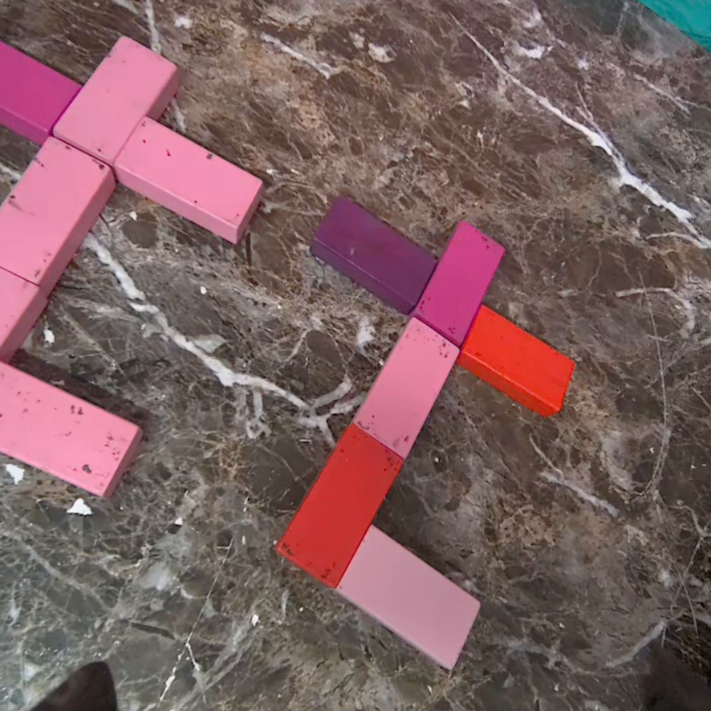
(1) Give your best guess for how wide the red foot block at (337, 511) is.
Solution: Probably around 0.030 metres.
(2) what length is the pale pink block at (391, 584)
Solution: Approximately 0.060 metres.
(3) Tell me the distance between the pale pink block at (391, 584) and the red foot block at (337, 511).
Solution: approx 0.037 metres
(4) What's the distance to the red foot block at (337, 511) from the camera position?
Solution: I'd estimate 0.236 metres.
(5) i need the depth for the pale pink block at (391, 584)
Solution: It's about 0.234 metres away.
